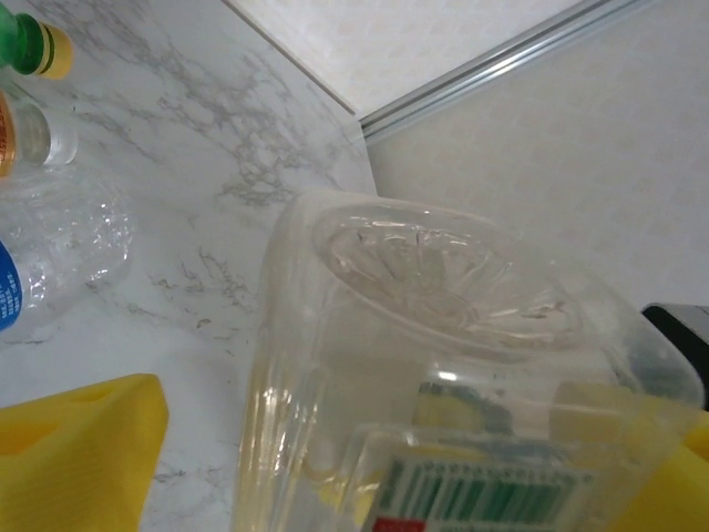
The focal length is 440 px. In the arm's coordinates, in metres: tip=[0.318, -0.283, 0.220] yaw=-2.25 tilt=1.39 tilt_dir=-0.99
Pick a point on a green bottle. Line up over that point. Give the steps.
Green bottle: at (33, 47)
Spot straight below the gripper: left of the picture
Offset right in the picture ≈ -0.084 m (measured parallel to the ground, though from here the point appears right of the landing spot)
Offset up in the picture ≈ 0.206 m
Picture right, in the arm's axes = (cos(yaw), sin(yaw)) = (cos(-2.25), sin(-2.25)) = (-0.628, -0.778)
Picture up, in the arm's axes = (-sin(yaw), cos(yaw)) = (0.778, -0.628)
Move = offset right × picture right + offset up × picture up = -0.084 × (-0.628, -0.778) + 0.206 × (0.778, -0.628) = (0.213, -0.064) m
Target = tip + move = (0.318, -0.283) + (0.213, -0.064) = (0.531, -0.347) m
Distance to move = √(0.213² + (-0.064)²) = 0.222 m
Lined up to begin with (within 0.02 m)? 0.222 ≥ 0.02, so no
